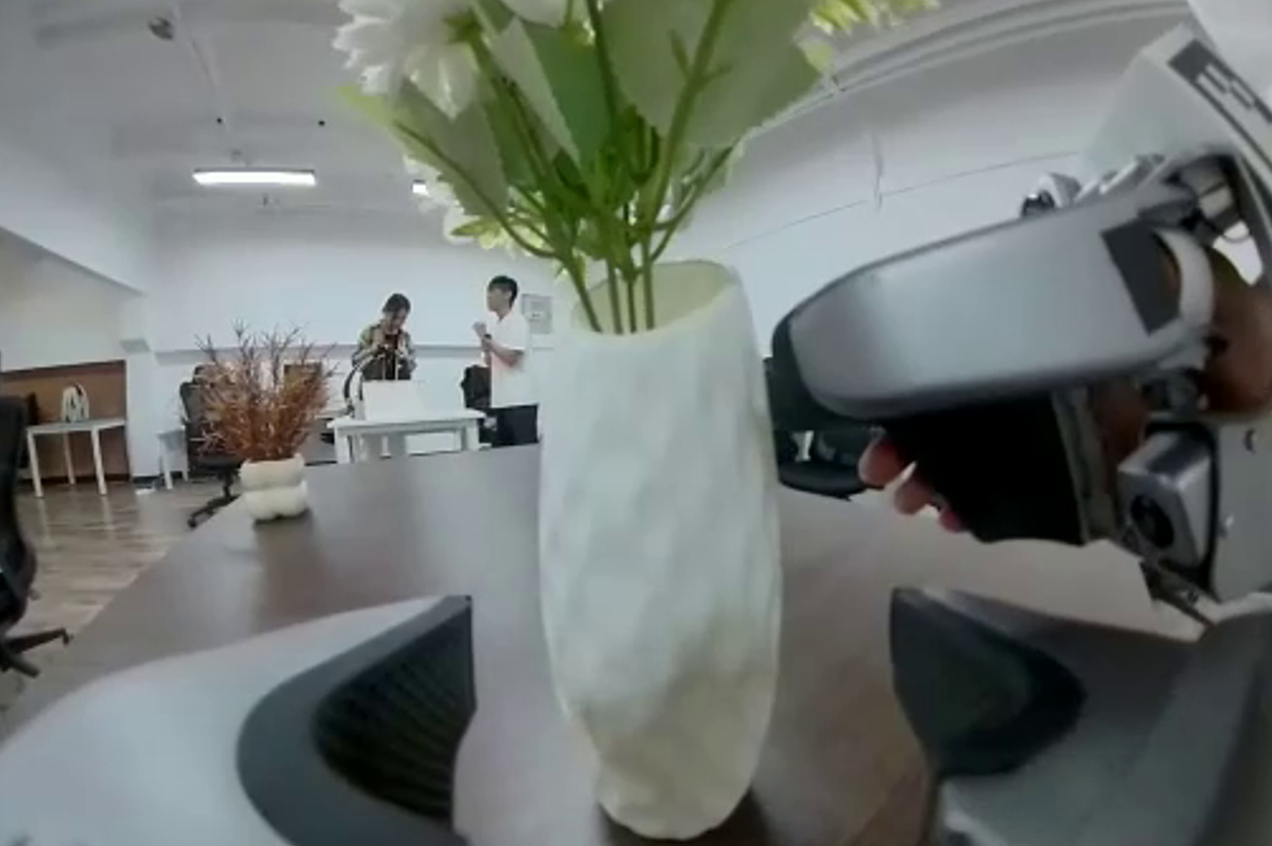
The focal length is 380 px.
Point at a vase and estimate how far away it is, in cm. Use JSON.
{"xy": [662, 583], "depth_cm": 8.4}
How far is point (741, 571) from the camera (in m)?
0.088
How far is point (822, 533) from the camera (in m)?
0.392
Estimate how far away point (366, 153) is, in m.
2.676
